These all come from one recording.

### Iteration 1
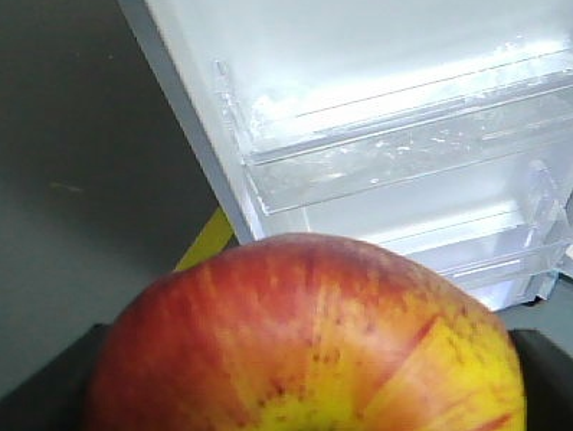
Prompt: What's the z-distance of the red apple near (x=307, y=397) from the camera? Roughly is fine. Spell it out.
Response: Nine centimetres

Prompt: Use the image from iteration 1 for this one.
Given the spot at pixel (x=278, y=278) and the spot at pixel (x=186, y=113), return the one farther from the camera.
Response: The spot at pixel (x=186, y=113)


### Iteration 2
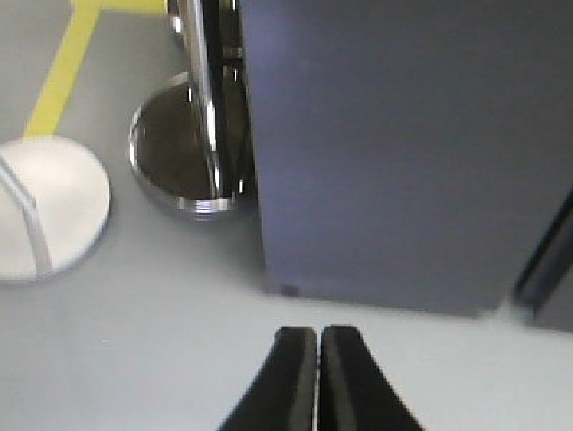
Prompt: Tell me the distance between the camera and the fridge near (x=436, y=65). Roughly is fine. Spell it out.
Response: Sixty-six centimetres

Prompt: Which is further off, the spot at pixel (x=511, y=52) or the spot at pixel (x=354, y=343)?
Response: The spot at pixel (x=511, y=52)

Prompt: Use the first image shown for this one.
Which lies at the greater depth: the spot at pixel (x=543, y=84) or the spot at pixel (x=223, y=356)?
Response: The spot at pixel (x=543, y=84)

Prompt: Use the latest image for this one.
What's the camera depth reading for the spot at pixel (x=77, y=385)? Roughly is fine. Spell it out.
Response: One hundred thirteen centimetres

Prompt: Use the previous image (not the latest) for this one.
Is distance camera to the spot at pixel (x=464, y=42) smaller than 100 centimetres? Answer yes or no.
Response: Yes

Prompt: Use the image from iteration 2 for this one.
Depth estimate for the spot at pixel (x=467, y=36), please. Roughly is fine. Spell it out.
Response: Sixty-three centimetres

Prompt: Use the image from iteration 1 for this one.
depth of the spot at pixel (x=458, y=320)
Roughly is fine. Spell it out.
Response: Ten centimetres

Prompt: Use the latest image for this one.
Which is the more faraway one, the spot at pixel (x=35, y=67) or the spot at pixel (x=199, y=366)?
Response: The spot at pixel (x=35, y=67)

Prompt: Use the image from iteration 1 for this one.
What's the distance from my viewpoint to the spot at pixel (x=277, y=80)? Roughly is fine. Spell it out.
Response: Forty-nine centimetres

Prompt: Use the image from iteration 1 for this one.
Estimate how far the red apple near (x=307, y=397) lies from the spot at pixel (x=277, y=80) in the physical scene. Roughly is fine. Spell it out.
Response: Forty-two centimetres

